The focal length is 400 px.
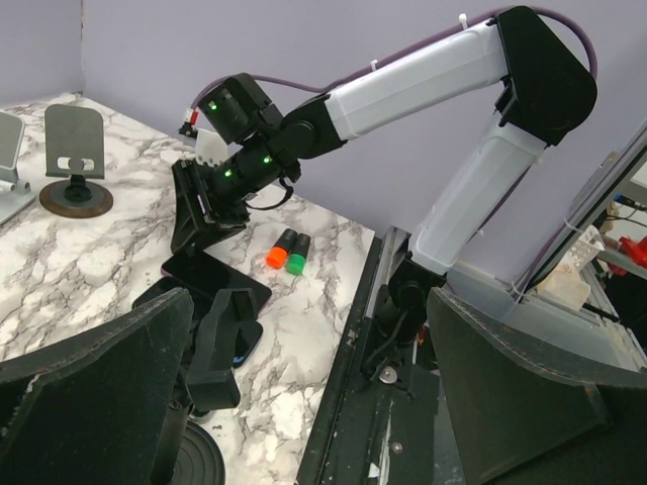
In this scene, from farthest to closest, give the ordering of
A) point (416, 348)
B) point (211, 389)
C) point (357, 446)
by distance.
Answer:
point (416, 348) → point (357, 446) → point (211, 389)

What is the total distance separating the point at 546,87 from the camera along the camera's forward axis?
35.9 centimetres

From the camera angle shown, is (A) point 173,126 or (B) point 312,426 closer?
(B) point 312,426

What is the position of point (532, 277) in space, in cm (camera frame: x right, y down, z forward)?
(41.2, 6.0, 78.9)

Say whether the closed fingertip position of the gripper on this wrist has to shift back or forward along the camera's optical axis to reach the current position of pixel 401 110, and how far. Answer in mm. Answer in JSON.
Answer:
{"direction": "forward", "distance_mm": 260}

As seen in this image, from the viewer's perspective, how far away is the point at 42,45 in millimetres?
741

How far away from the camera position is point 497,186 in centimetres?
43.2

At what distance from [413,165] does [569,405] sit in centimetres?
74.6

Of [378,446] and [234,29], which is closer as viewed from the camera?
[378,446]

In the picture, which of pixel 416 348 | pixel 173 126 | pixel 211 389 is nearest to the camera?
pixel 211 389

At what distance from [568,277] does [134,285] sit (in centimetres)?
82.8

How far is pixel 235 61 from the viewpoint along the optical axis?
0.755 metres

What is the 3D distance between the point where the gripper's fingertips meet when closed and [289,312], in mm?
424

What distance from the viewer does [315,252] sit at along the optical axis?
27.64 inches

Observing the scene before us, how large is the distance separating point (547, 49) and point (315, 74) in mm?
469

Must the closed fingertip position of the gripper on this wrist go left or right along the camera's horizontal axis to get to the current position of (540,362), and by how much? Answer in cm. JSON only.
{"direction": "right", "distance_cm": 4.9}

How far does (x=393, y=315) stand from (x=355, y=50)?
0.471 metres

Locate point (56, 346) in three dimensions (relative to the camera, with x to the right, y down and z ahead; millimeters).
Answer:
(-63, 23, 91)

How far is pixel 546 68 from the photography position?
0.353m

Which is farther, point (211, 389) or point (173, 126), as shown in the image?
point (173, 126)

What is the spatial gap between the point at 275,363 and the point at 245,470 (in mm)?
132

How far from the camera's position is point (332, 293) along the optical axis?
63.1cm

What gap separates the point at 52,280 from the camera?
1.528ft

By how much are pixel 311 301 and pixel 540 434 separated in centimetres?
53.4

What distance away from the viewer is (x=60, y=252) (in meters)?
0.503

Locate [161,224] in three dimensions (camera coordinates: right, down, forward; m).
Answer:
(-0.257, -0.035, 0.612)

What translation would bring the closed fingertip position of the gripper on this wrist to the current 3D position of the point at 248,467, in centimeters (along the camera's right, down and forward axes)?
(-7.0, 19.6, 23.5)
